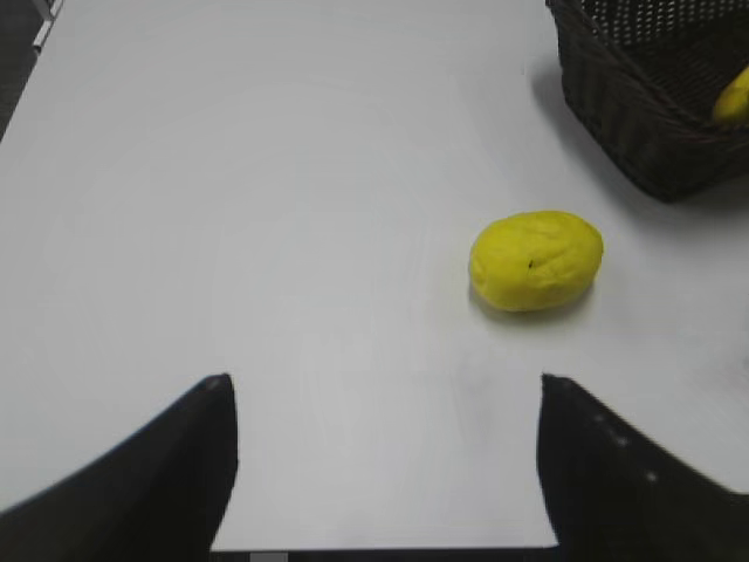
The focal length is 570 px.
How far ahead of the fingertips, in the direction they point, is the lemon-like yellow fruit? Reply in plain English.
Looks like 8.5 inches.
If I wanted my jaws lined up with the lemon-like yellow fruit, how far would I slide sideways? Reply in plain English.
For the lemon-like yellow fruit: 3.5 inches to the right.
